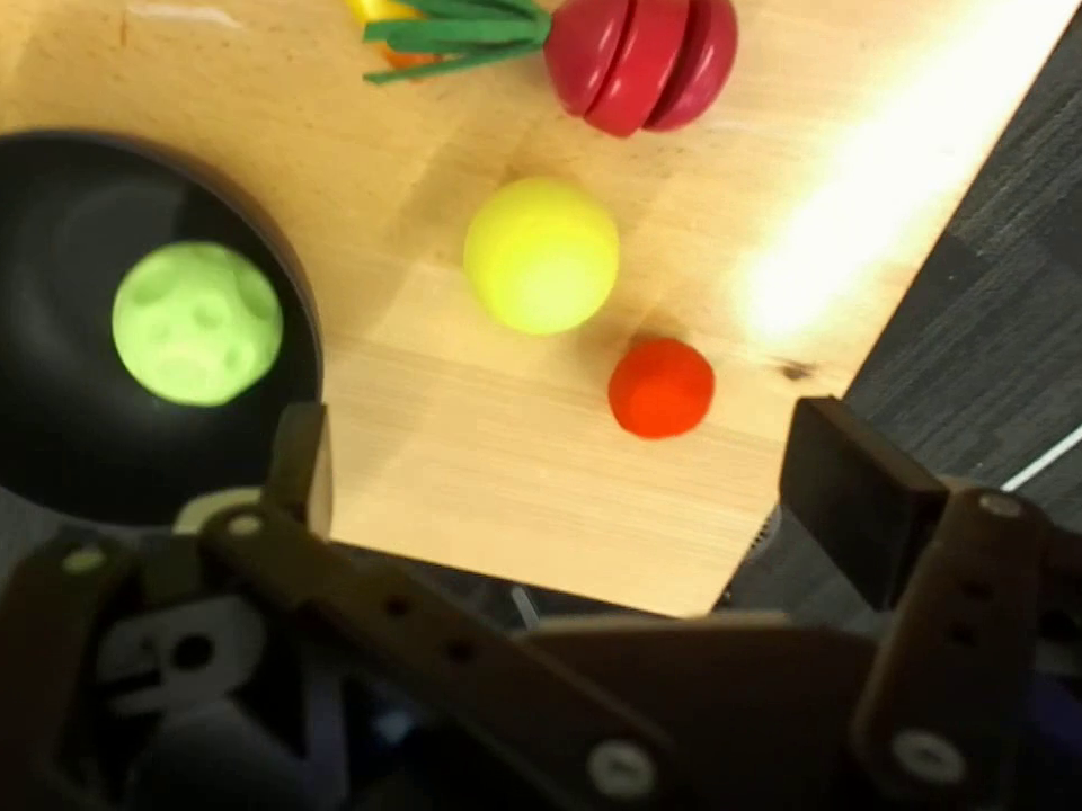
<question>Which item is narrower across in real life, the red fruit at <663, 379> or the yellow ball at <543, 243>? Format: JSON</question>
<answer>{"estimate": "red fruit"}</answer>
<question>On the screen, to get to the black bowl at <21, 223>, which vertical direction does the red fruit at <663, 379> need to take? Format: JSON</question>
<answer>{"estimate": "up"}</answer>
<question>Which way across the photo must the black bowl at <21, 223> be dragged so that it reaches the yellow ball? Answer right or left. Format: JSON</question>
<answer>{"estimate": "right"}</answer>
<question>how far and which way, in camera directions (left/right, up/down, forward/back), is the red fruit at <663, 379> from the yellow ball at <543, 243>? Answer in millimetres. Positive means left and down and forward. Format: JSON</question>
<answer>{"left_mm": -55, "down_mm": 46, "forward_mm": 48}</answer>
